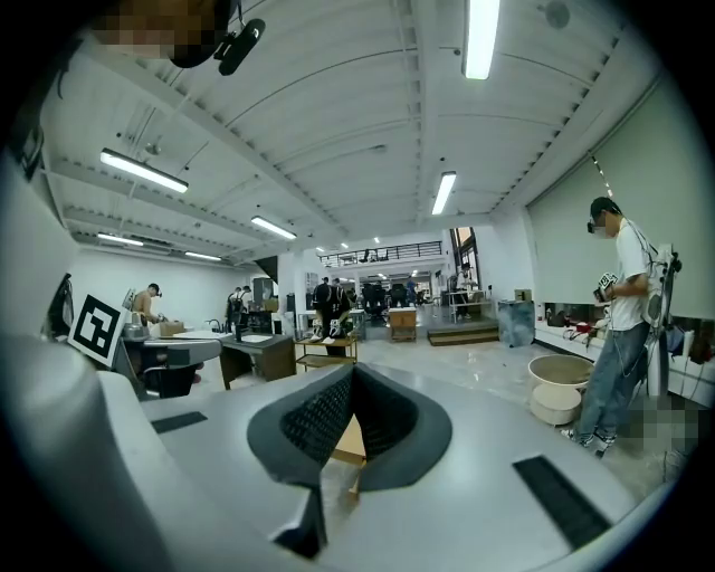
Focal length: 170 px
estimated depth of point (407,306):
171.5 in
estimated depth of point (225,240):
148.2 in
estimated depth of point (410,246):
201.7 in
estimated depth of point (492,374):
63.6 in
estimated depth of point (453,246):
187.4 in
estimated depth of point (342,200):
109.7 in
